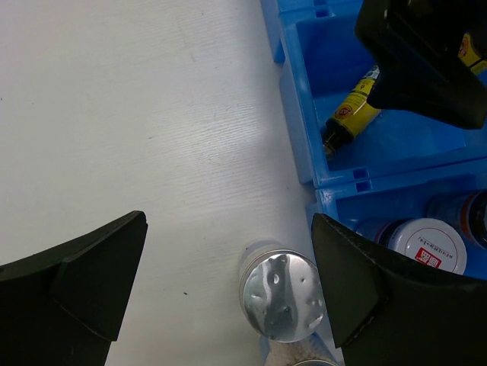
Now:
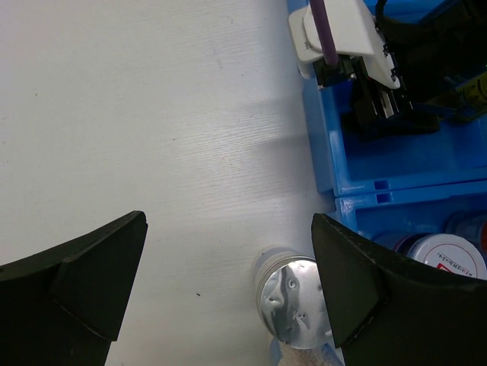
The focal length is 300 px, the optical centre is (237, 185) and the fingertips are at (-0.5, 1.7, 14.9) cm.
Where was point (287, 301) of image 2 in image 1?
[270, 296]
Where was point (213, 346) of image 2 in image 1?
[203, 345]
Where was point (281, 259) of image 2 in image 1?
[262, 253]
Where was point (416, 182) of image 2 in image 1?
[394, 169]
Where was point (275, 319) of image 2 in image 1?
[259, 315]
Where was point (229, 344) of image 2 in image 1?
[218, 341]
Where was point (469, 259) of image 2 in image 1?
[449, 242]
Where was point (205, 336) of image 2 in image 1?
[194, 335]
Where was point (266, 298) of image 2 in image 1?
[249, 294]
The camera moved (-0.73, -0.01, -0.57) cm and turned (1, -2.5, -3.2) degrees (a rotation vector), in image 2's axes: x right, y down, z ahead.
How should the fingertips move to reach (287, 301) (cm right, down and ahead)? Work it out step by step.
Same point in image 1: (270, 296)
Lens distortion: small
With the camera's turn undone = (270, 296) rotated by (-1, 2.5, 3.2) degrees = (277, 305)
Shift in x = 277 - 287 = -10 px
Pixels from centre = 277 - 237 = 40 px
Depth = (focal length * move right - pixels from centre * move ahead) / shift = (300 * (-0.73) - 40 * (-0.57)) / (-10) = (-219 - (-22.8)) / (-10) = -196.2 / (-10) = 19.6 cm
Right of the camera = (x - centre x) * depth / focal length = (287 - 237) * 19.6 / 300 = 3.3 cm
Down from the camera = (y - centre y) * depth / focal length = (301 - 185) * 19.6 / 300 = 7.6 cm
From the fingertips = (right, down, depth) - fingertips = (3.3, 7.6, 19.6) - (-0.5, 1.7, 14.9) = (3.8, 5.9, 4.7) cm
Between the fingers? no
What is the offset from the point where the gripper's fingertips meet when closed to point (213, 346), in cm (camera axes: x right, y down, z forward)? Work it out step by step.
Same point in image 1: (203, 345)
Lens distortion: small
With the camera's turn undone = (203, 345) rotated by (-1, 2.5, 3.2) degrees = (207, 349)
Shift in x = 207 - 213 = -6 px, too small to triangulate
Estimated depth ≈ 33.0 cm
Right of the camera = (x - centre x) * depth / focal length = (213 - 237) * 33.0 / 300 = -2.6 cm
Down from the camera = (y - centre y) * depth / focal length = (346 - 185) * 33.0 / 300 = 17.7 cm
From the fingertips = (right, down, depth) - fingertips = (-2.6, 17.7, 33.0) - (-0.5, 1.7, 14.9) = (-2.1, 16.0, 18.1) cm
Between the fingers? no
